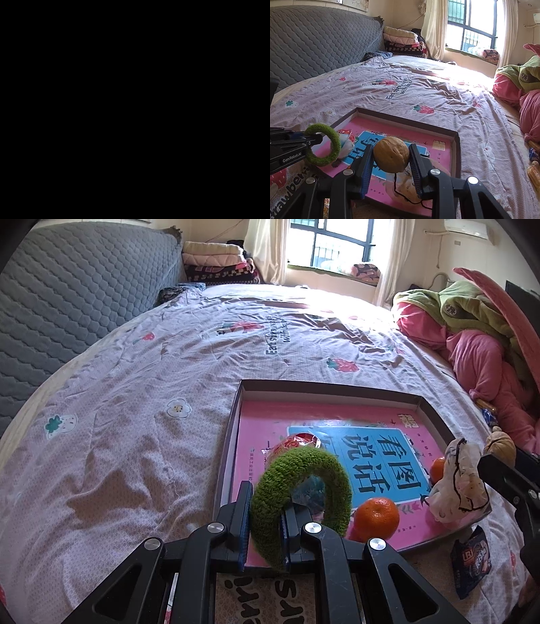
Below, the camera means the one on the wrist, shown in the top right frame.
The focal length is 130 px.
Of the round tan walnut at (391, 154) and the spot at (470, 173), the one with the larger depth is the spot at (470, 173).
As far as I can tell, the spot at (347, 59) is 100.7 cm from the camera.
The camera's distance to the shallow brown-walled cardboard tray at (454, 156) is greater than its distance to the spot at (311, 172) by 7.7 cm.
Along the camera's viewing axis, the spot at (435, 191) is 6.1 cm out.
As far as I can tell, the spot at (463, 198) is 5.7 cm from the camera.
